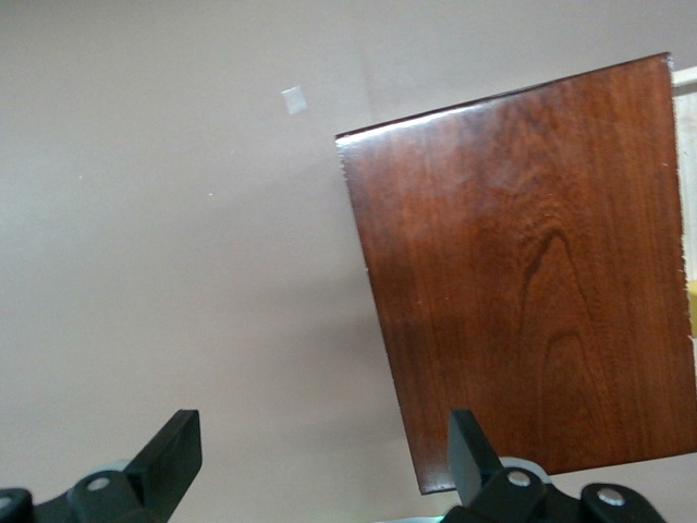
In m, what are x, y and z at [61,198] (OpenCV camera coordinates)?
(-0.405, -0.094, 0.584)

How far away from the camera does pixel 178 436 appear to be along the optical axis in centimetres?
13.3

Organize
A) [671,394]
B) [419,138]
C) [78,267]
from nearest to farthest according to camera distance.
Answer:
[419,138] < [671,394] < [78,267]

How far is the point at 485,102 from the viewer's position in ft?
1.07

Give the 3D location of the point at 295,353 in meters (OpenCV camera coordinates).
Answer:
(-0.081, 0.126, 0.608)

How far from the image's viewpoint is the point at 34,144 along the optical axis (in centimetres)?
56.9

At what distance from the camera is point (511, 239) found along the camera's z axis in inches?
13.63

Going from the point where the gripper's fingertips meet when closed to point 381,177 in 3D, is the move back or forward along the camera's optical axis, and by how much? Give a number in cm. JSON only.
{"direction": "forward", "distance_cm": 17.8}

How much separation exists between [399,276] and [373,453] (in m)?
0.39

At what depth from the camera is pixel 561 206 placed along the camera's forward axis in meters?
0.34

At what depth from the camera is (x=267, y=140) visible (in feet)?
1.80

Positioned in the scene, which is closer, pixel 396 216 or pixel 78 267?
pixel 396 216

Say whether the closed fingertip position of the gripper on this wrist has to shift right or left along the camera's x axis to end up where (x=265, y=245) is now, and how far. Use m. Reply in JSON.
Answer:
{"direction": "left", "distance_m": 0.108}

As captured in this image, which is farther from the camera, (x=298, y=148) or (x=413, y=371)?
(x=298, y=148)

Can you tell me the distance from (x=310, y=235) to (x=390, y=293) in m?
0.24

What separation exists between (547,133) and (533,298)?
0.438 feet

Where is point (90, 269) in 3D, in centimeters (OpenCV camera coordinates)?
(-37.6, 0.5, 60.3)

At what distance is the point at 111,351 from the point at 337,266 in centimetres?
36.7

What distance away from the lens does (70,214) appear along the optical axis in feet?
1.93

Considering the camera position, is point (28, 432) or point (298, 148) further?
point (28, 432)

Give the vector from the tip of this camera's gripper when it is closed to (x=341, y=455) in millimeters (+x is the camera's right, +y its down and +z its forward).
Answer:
(-6, 226, 475)

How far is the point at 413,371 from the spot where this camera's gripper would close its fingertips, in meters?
0.23

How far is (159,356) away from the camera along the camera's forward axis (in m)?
0.62

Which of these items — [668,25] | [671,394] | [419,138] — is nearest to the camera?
[419,138]

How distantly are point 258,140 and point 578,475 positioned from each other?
665 millimetres

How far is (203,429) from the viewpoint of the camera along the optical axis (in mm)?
645

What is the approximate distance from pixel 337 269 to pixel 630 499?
1.620ft
